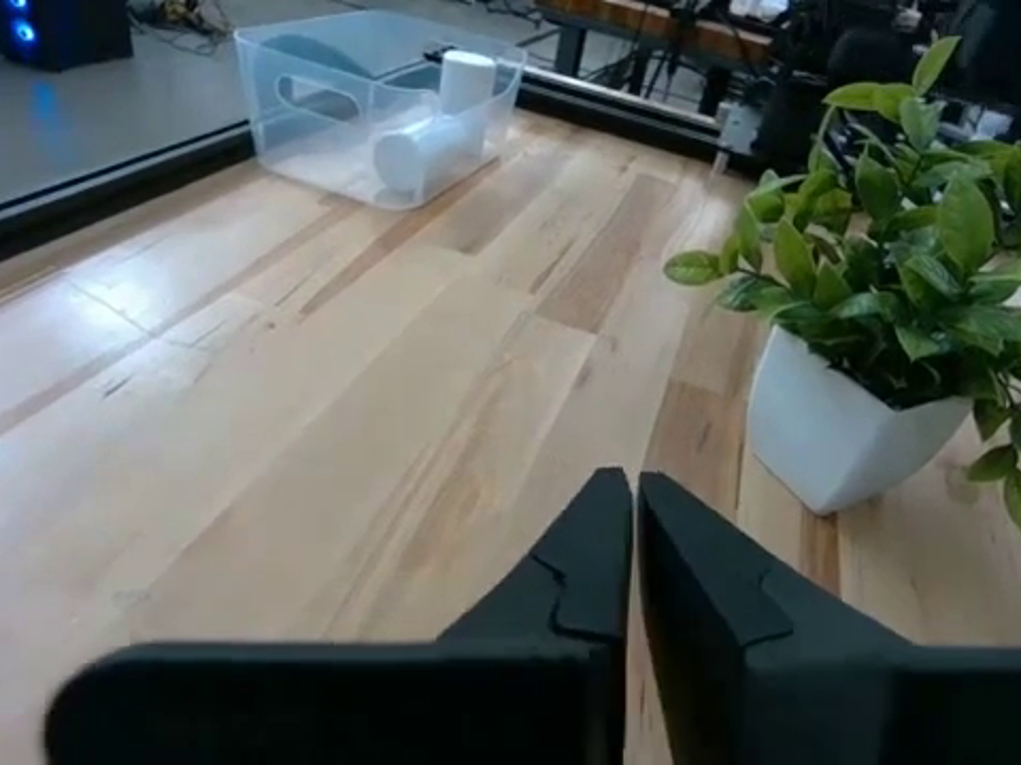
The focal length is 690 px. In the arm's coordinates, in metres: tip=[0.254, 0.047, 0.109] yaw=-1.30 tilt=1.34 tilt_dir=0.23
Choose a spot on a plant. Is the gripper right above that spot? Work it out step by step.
Plant: pixel (913, 277)
Spot straight below the gripper: below the picture
Offset right in the picture ≈ 0.098 m
Offset up in the picture ≈ 0.122 m
Picture right, in the arm's axes = (cos(yaw), sin(yaw)) = (cos(-1.30), sin(-1.30)) = (0.267, -0.964)
Picture up, in the arm's axes = (-sin(yaw), cos(yaw)) = (0.964, 0.267)
Move = offset right · picture right + offset up · picture up = 0.098 · (0.267, -0.964) + 0.122 · (0.964, 0.267) = (0.144, -0.062) m
New position = tip + move = (0.254, 0.047) + (0.144, -0.062) = (0.398, -0.015) m
Length of the move = √(0.144² + (-0.062)²) = 0.157 m
Lined up (within 0.02 m)? 0.157 ≥ 0.02, so no
